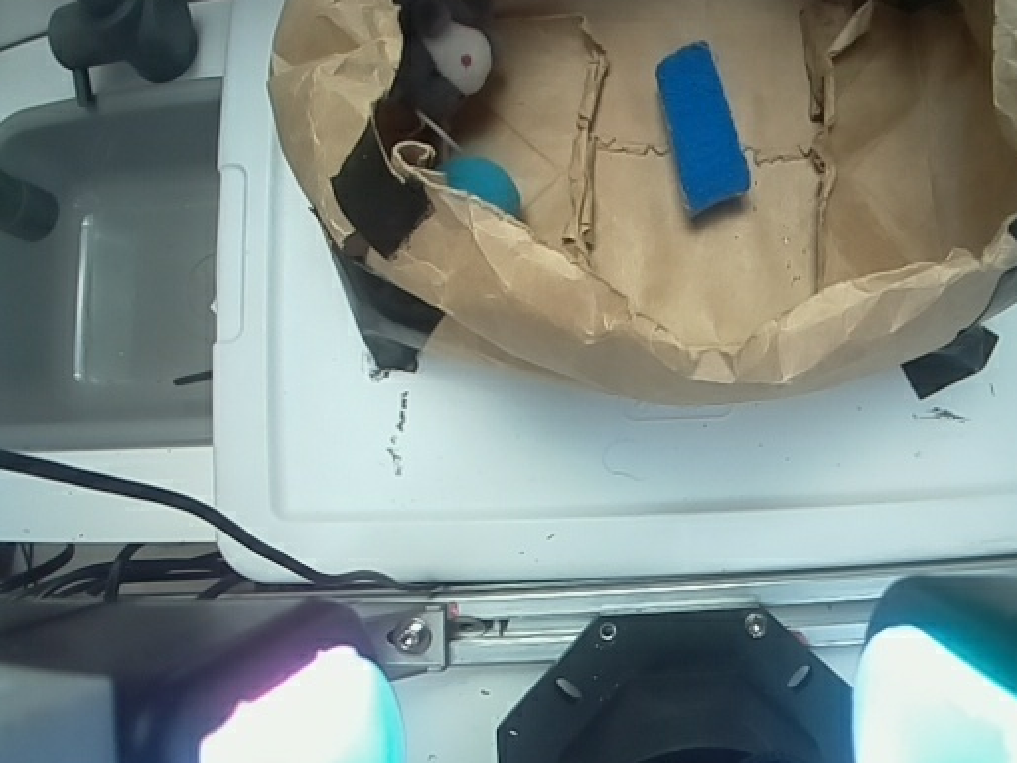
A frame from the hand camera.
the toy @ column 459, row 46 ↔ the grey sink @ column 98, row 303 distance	27.7 centimetres
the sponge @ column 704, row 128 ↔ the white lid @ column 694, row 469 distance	14.7 centimetres
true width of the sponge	2.8 centimetres
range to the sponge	27.7 centimetres
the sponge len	7.3 centimetres
